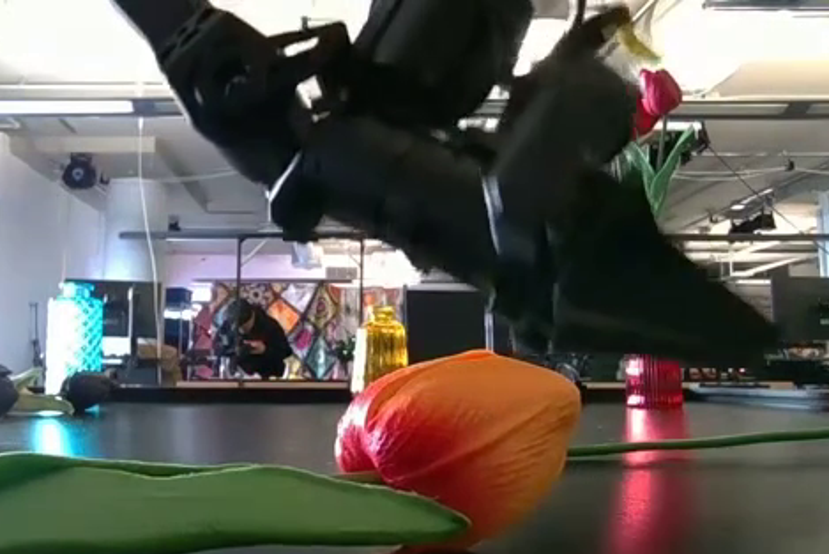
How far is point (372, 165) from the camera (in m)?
0.263
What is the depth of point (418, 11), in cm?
27.2
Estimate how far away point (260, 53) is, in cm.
27.2
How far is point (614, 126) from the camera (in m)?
0.191
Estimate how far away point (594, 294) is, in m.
0.209
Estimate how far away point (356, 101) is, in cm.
28.9
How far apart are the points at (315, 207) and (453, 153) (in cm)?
8.1
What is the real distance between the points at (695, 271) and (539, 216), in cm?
8.5
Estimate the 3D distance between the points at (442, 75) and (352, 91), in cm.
5.4
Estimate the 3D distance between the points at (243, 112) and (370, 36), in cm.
8.0
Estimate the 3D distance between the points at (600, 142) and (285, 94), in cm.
14.7
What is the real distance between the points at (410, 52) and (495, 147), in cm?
11.9
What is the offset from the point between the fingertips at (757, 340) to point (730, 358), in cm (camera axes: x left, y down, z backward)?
0.1, 0.8, -1.3
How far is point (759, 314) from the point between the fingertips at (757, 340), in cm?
2.0
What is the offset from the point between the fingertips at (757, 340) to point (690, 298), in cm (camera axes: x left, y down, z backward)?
3.2, -1.6, 1.1
